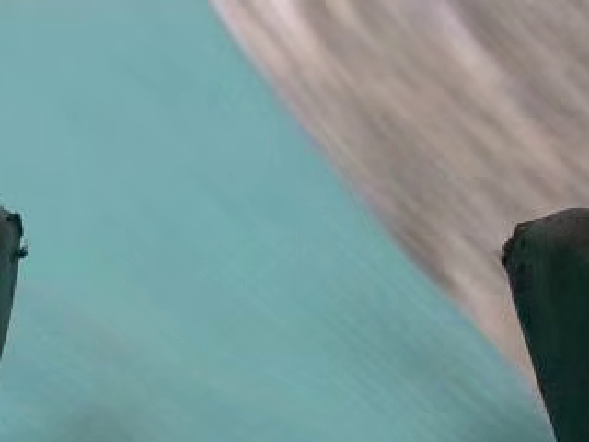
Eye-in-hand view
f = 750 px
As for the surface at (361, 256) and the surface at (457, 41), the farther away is the surface at (457, 41).
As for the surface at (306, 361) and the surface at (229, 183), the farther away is the surface at (229, 183).
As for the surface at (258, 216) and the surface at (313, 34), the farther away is the surface at (313, 34).
